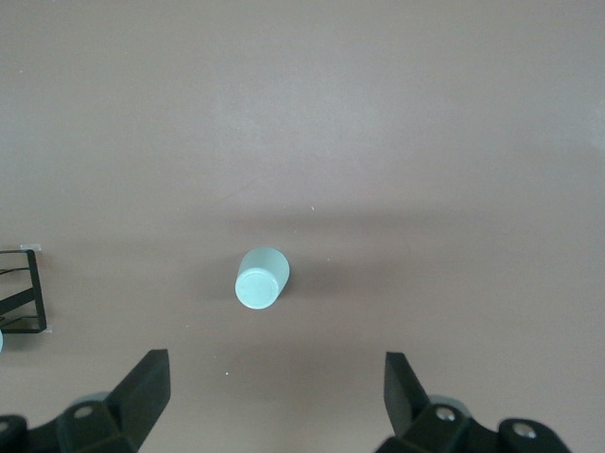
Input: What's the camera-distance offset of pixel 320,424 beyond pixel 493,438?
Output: 49.9 cm.
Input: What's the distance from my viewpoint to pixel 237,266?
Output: 55.5 cm.
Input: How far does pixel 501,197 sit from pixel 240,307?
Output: 42.3 cm.
